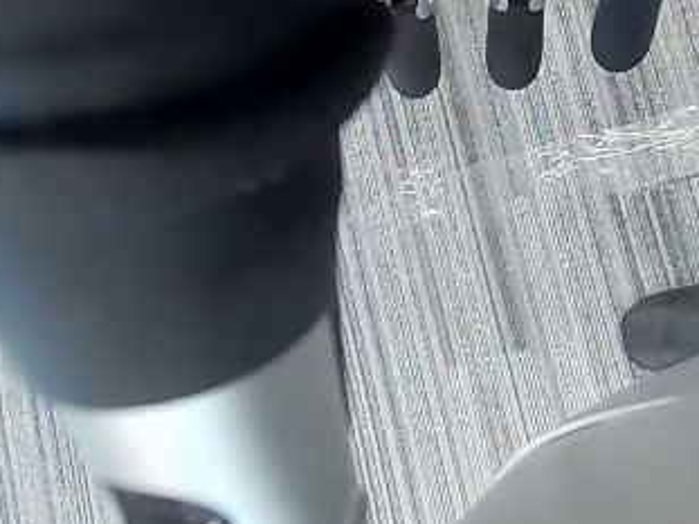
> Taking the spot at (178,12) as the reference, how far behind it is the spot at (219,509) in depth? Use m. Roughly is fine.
0.03
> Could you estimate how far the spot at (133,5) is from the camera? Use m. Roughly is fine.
0.04
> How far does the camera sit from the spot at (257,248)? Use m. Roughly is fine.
0.05
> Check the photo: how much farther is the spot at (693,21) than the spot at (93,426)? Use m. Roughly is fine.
0.48
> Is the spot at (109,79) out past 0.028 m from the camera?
Yes.
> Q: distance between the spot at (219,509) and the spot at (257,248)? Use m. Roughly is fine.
0.03
